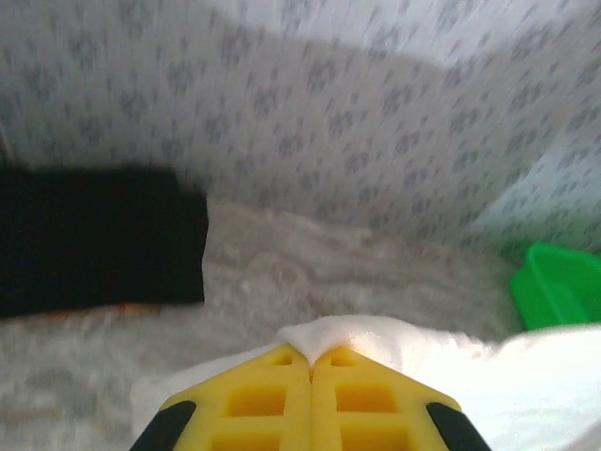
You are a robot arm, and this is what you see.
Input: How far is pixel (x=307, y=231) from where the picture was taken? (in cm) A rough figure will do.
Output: About 71 cm.
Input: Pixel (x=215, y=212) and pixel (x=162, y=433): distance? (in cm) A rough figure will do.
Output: About 62 cm.
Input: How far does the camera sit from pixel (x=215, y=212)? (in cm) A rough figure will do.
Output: About 66 cm.
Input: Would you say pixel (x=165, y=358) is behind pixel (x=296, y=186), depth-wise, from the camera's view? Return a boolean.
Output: False
